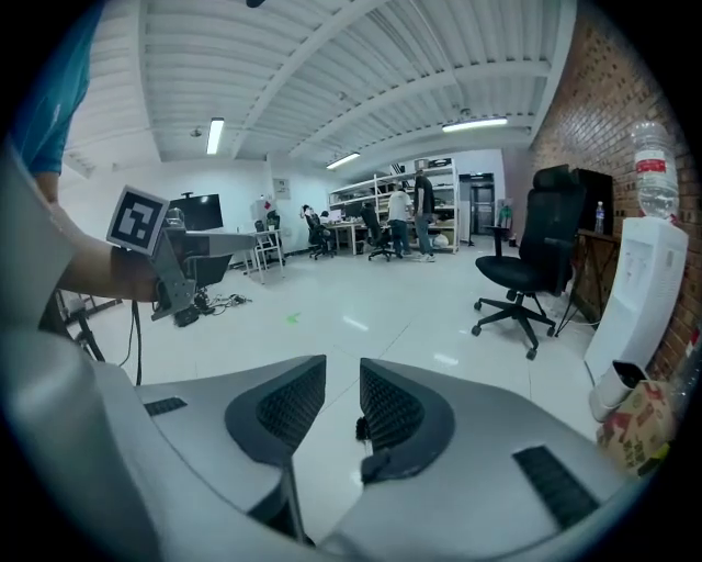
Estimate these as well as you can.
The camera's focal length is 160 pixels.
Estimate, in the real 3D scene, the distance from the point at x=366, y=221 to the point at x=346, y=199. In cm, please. 300.6 cm
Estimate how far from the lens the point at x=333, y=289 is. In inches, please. 72.9 in
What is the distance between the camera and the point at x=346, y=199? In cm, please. 533.4 cm
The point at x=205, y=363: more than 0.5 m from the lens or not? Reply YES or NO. YES
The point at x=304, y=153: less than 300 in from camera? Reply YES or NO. YES
